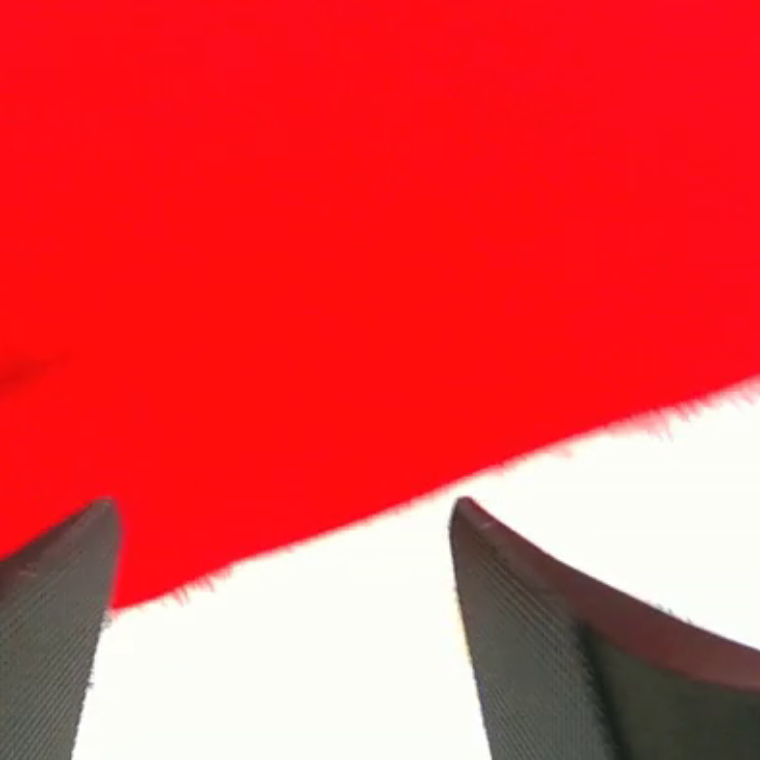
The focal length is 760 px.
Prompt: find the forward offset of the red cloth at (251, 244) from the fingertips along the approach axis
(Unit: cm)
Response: About 12.7 centimeters.

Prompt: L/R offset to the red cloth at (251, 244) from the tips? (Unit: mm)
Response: Left by 11 millimeters.

